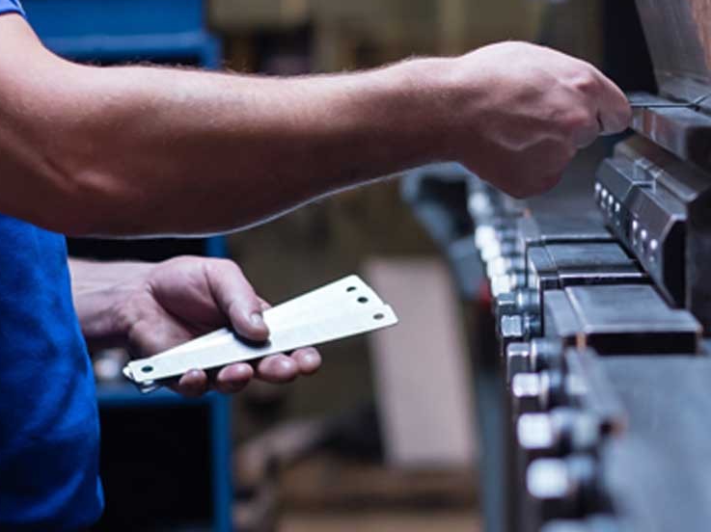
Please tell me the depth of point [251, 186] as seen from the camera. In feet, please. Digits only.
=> 4.2
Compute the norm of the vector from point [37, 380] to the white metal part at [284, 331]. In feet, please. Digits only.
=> 0.6
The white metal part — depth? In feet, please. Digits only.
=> 4.8
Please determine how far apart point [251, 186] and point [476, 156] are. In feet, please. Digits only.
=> 0.4
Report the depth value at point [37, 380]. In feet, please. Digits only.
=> 4.7
